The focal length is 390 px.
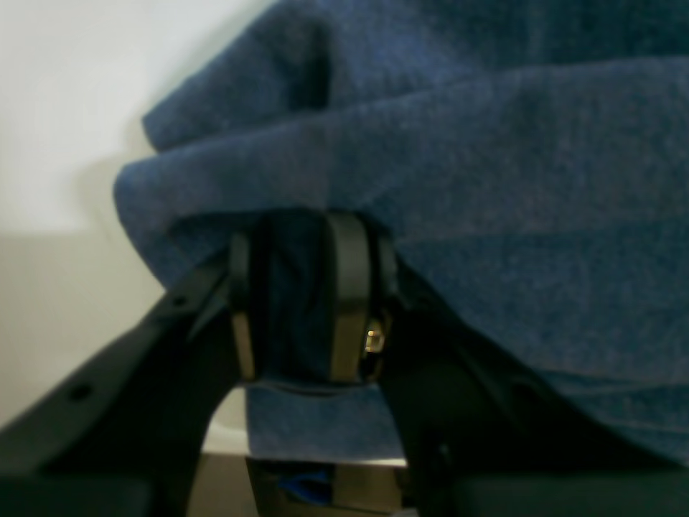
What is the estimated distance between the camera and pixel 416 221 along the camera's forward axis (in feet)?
0.355

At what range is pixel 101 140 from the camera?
127 millimetres

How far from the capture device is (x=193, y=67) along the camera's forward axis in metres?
0.110

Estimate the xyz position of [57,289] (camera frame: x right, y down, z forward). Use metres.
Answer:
(-0.124, 0.013, 0.157)

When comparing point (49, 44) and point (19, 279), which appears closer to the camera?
point (49, 44)

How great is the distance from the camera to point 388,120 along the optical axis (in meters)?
0.097

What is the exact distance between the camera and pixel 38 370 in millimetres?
180

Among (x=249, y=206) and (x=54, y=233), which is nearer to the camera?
(x=249, y=206)

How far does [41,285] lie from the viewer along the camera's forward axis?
158 mm

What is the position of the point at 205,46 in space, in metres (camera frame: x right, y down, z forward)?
(-0.040, -0.061, 0.109)

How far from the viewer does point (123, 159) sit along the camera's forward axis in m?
0.128

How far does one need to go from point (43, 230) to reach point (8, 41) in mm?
68

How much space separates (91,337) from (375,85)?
15.8 centimetres

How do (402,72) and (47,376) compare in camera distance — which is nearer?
(402,72)

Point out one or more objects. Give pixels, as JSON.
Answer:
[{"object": "T-shirt", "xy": [524, 186]}]

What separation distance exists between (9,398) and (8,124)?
5.97 inches

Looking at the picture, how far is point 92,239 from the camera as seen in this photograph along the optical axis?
0.144 meters
